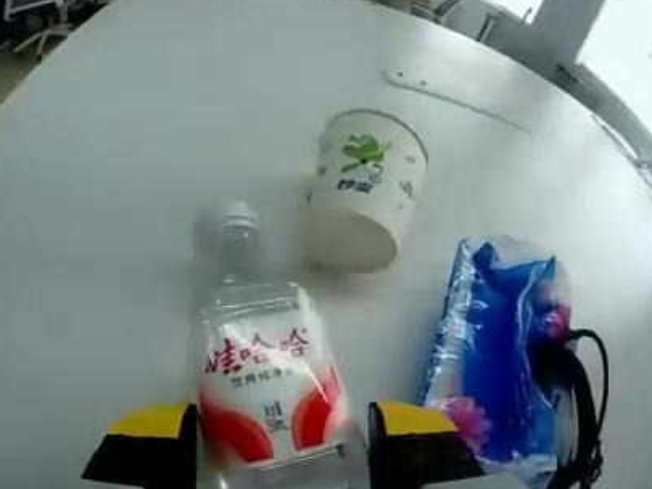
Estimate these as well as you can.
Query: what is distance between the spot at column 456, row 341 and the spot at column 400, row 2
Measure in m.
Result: Looks like 3.757 m.
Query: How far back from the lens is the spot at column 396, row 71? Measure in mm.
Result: It's 433 mm away.
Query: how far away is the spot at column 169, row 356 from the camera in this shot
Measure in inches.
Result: 5.5 in from the camera.
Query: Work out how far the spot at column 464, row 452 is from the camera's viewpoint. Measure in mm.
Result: 68 mm, roughly.
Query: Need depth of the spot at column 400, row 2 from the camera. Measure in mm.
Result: Estimated at 2810 mm.
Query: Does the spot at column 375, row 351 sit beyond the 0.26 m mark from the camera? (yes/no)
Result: No
